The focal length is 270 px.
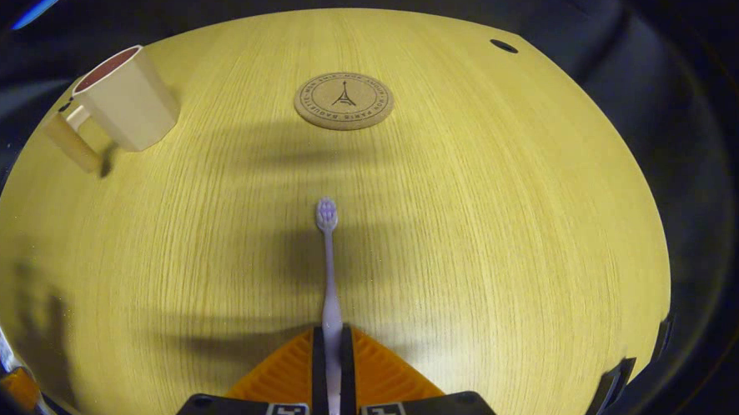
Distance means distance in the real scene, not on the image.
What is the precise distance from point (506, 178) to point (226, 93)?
0.273 m

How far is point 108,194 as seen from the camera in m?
0.156

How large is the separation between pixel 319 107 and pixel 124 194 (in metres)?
0.192

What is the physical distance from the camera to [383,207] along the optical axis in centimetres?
17.7

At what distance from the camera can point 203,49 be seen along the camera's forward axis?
0.271m

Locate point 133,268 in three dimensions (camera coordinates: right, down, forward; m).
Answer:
(-0.167, 0.050, 0.134)

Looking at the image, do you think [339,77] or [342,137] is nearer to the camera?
[342,137]

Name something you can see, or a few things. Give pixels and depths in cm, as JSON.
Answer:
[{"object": "coaster", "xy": [344, 100], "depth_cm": 22.1}, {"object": "pale purple toothbrush", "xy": [328, 259], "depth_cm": 15.5}, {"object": "cup", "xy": [125, 107], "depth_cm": 13.5}]

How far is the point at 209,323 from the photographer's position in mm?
128

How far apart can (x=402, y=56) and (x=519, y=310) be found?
1.026 ft

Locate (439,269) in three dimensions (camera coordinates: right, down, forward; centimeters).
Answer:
(4.5, 4.3, 16.1)

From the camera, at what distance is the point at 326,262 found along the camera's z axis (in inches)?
6.10

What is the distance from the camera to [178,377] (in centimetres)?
10.6

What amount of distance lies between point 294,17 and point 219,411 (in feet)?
1.710

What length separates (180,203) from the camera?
0.531 ft

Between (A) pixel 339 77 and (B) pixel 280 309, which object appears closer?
(B) pixel 280 309

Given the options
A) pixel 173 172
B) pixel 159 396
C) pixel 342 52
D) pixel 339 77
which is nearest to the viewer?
pixel 159 396

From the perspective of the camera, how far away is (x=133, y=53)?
12.8 cm
